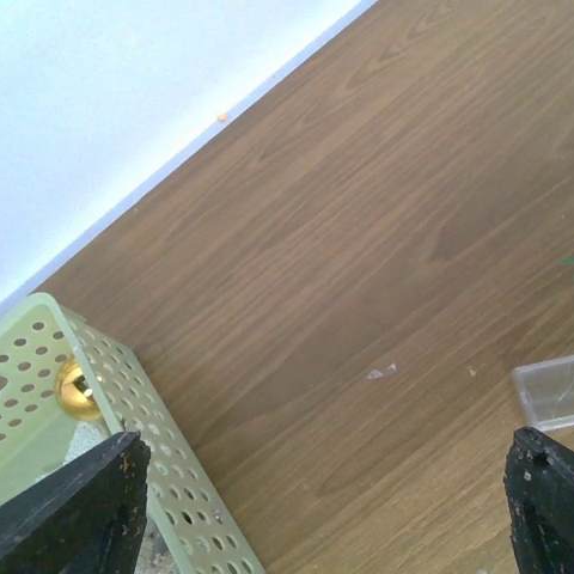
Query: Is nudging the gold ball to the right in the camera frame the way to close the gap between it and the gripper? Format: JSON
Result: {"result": "yes"}
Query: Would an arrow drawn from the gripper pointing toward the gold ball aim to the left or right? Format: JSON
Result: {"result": "left"}
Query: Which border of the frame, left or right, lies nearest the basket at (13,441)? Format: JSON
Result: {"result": "left"}
